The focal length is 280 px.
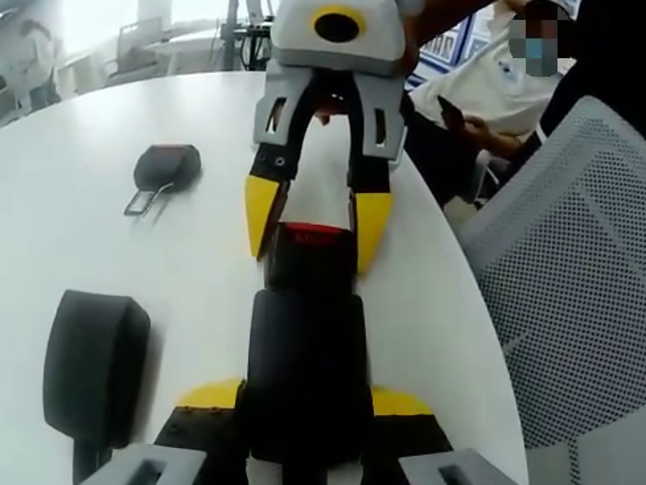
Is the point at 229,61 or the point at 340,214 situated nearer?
the point at 340,214

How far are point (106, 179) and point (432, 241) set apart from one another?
309 mm

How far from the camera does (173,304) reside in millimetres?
141

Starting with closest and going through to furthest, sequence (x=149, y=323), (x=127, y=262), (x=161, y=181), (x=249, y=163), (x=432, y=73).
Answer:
(x=149, y=323) → (x=127, y=262) → (x=161, y=181) → (x=249, y=163) → (x=432, y=73)

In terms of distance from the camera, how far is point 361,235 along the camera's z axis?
163mm

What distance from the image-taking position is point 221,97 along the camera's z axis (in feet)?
1.272

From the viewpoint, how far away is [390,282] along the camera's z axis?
0.585 feet

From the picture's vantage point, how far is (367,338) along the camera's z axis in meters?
0.148

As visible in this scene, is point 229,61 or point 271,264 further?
point 229,61

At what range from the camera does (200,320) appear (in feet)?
0.451

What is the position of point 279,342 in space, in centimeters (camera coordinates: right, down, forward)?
(-1.6, 3.9, 10.2)

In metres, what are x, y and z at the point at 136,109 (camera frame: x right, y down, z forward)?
(-0.296, -0.224, 0.342)

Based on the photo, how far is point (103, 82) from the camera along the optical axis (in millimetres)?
1604

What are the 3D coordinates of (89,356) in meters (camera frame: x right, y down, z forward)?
(-0.101, 0.049, 0.082)

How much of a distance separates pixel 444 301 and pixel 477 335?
0.033m

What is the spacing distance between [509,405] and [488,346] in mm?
44

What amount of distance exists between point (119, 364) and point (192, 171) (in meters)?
0.172

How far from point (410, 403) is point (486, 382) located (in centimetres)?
9.0

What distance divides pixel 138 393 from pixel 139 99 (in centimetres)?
49.8

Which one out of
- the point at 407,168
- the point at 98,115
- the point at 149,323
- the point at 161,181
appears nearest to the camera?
the point at 149,323

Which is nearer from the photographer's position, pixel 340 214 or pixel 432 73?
pixel 340 214

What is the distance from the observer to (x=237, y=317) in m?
0.143

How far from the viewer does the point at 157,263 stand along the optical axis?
0.157m
